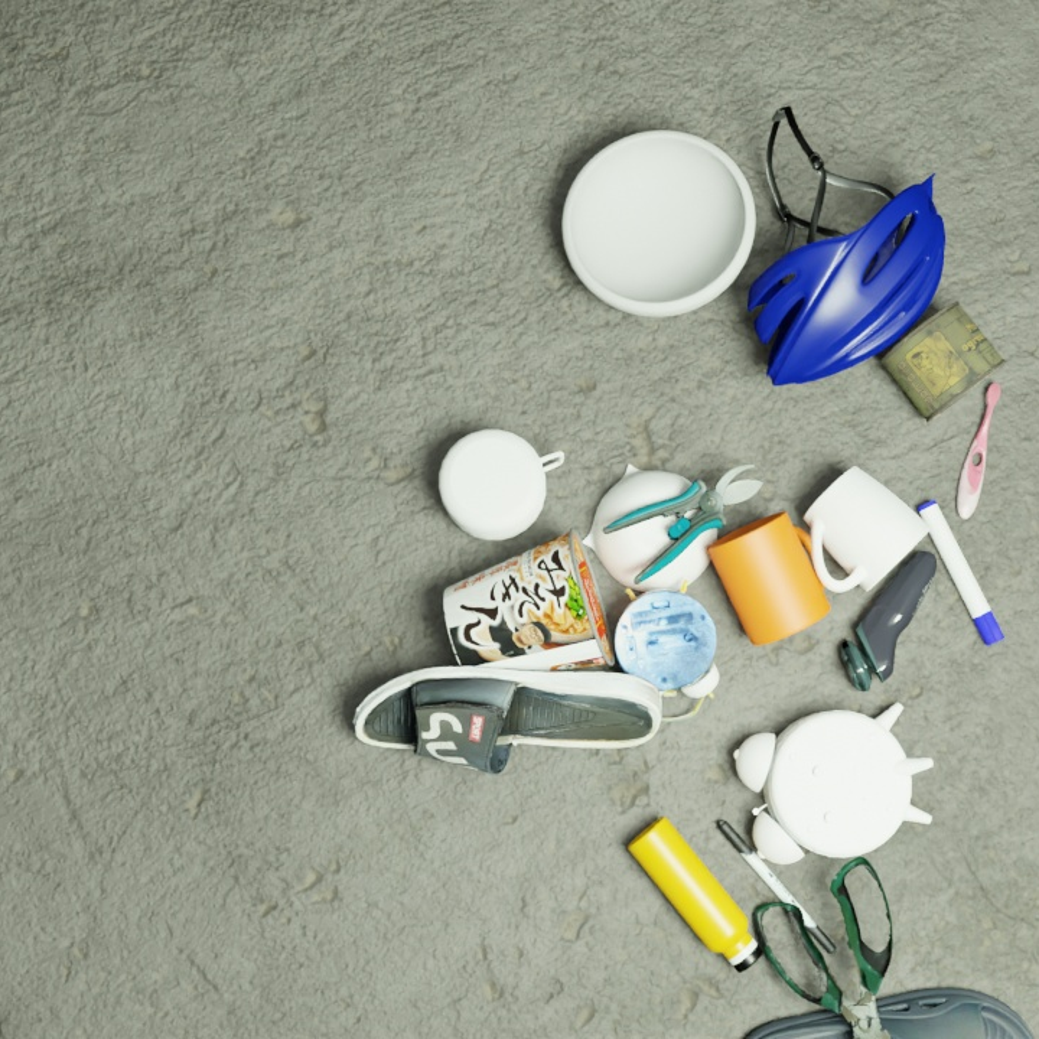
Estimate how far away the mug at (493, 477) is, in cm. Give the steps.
Endpoints: (440, 465), (544, 505)
Actual size ≈ 10.0 cm
Size in pixels = √((544 − 440)² + (505 − 465)²) = 111 px
Focal length ≈ 1320 px
Depth = focal length × actual size ÷ size in pixels = 1320 × 10.0 ÷ 111 = 118.9 cm
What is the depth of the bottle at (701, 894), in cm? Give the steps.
Endpoints: (644, 829), (753, 964)
Actual size ≈ 15.1 cm
Size in pixels = √((753 − 644)² + (964 − 829)²) = 174 px
Depth = focal length × actual size ÷ size in pixels = 1320 × 15.1 ÷ 174 = 114.6 cm
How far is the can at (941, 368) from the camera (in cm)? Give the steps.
Endpoints: (900, 388), (979, 327)
Actual size ≈ 9.2 cm
Size in pixels = √((979 − 900)² + (388 − 327)²) = 100 px
Depth = focal length × actual size ÷ size in pixels = 1320 × 9.2 ÷ 100 = 121.4 cm
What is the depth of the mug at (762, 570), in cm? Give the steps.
Endpoints: (746, 524), (798, 633)
Actual size ≈ 10.8 cm
Size in pixels = √((798 − 746)² + (633 − 524)²) = 121 px
Depth = focal length × actual size ÷ size in pixels = 1320 × 10.8 ÷ 121 = 117.8 cm
